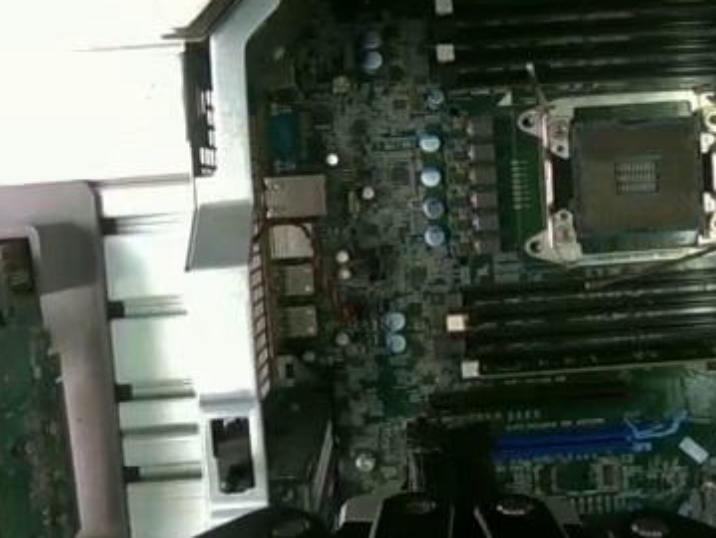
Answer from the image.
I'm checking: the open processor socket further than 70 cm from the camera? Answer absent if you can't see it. No
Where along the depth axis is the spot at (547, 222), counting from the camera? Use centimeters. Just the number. 34.6
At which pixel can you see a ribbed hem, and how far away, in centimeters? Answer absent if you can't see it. absent
